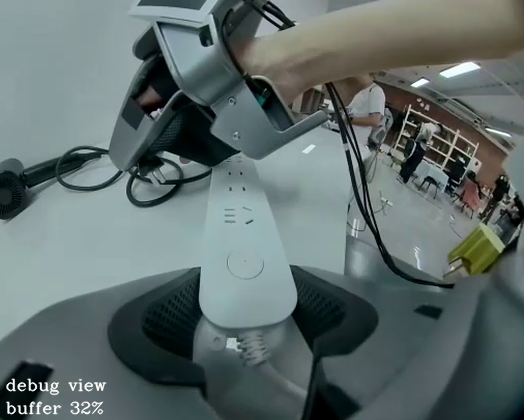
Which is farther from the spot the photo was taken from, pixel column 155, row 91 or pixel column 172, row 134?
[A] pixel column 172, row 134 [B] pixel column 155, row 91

A

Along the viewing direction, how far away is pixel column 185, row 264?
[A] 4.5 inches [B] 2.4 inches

A

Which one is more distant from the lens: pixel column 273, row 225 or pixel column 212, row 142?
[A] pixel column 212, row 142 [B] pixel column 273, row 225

A

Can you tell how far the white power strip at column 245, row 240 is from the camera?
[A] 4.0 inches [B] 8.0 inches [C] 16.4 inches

A

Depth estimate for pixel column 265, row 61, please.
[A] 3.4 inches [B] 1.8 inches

A

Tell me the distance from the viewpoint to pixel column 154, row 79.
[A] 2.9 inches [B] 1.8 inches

A

